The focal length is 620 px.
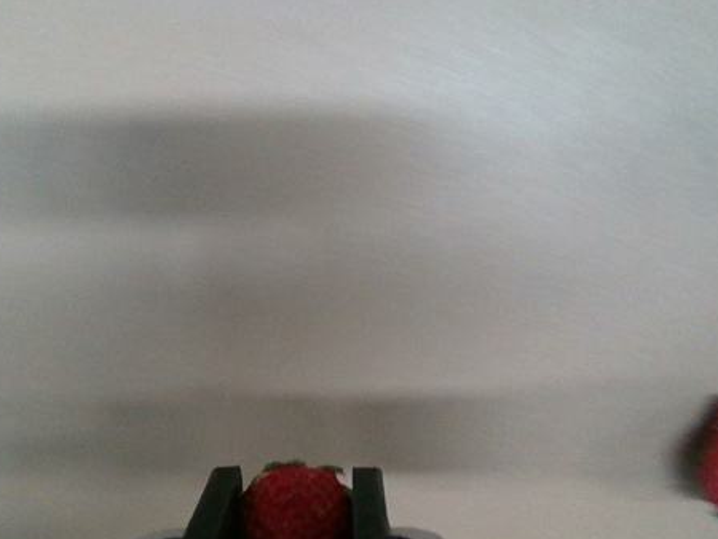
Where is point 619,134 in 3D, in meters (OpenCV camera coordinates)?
(0.074, -0.038, 0.177)

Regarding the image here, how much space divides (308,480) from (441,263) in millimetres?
75

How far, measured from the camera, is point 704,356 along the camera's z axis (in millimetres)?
192

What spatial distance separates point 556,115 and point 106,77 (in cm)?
12.8

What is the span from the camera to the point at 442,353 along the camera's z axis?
0.630ft

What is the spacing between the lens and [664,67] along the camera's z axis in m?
0.173

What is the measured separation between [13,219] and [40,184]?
0.047 feet

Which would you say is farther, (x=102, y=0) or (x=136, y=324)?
(x=136, y=324)

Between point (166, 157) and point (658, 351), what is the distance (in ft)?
0.524

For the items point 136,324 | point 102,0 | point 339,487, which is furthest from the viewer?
point 136,324

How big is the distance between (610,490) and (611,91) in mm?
126

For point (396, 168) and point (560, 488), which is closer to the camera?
point (396, 168)

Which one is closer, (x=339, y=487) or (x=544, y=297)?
(x=339, y=487)

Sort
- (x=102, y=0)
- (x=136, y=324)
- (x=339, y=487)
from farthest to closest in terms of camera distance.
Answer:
1. (x=136, y=324)
2. (x=102, y=0)
3. (x=339, y=487)

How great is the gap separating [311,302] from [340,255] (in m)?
0.017

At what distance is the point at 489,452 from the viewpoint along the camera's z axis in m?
0.199

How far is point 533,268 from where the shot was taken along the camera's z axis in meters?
0.186

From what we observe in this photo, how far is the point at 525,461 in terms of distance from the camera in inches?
7.88

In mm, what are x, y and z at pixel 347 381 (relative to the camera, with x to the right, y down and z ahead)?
(-4, 35, 194)

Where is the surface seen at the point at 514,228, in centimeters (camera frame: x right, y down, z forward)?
(4.6, -1.2, 18.3)

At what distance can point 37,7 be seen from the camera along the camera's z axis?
16.9 cm

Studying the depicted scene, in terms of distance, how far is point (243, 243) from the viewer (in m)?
0.184

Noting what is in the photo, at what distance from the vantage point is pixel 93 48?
17.2 cm
